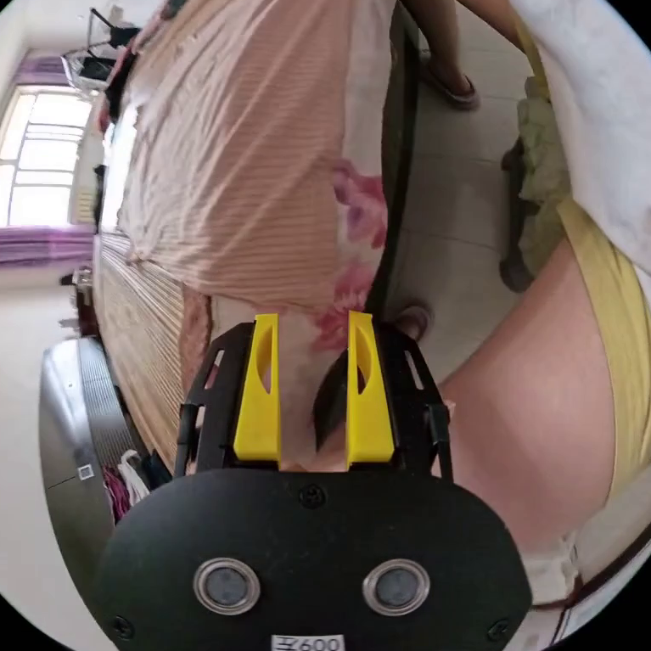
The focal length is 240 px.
How do the spot at pixel (479, 200) and the spot at pixel (234, 394) compare, which is closer to the camera? spot at pixel (234, 394)
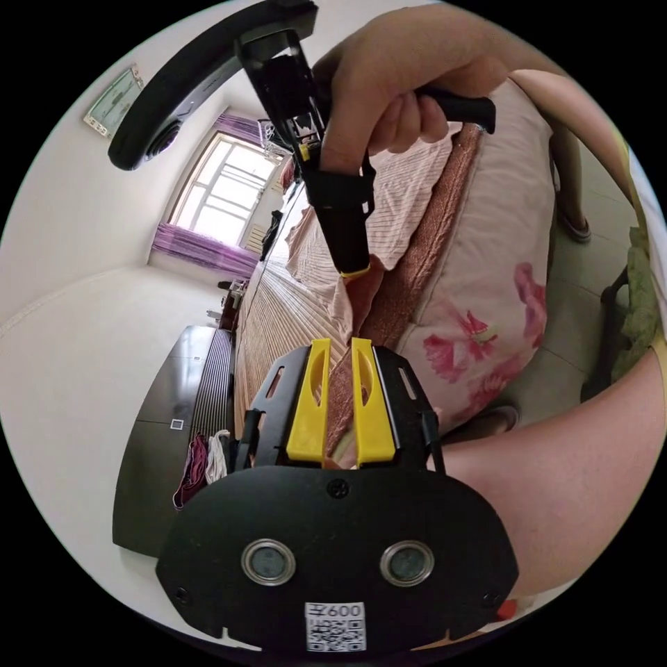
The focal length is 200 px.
How do the spot at pixel (445, 250) and the spot at pixel (226, 224) compare, which is closer to the camera? spot at pixel (445, 250)
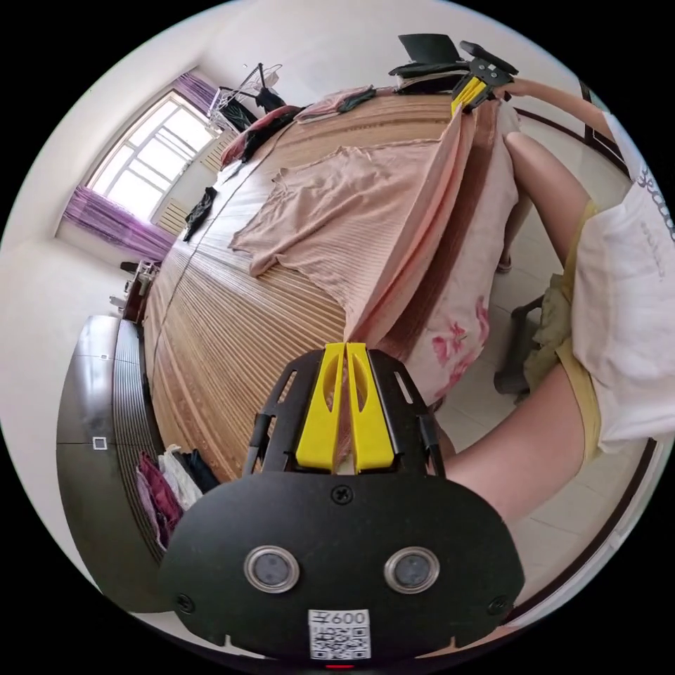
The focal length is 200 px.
How do the spot at pixel (337, 193) and the spot at pixel (178, 342) compare, which is closer to the camera? spot at pixel (337, 193)
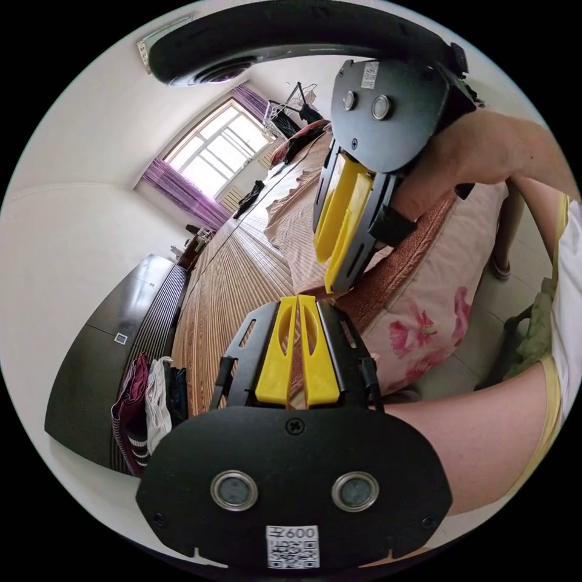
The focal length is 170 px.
How do the spot at pixel (365, 296) and the spot at pixel (204, 356) compare, which is closer to the camera? spot at pixel (365, 296)
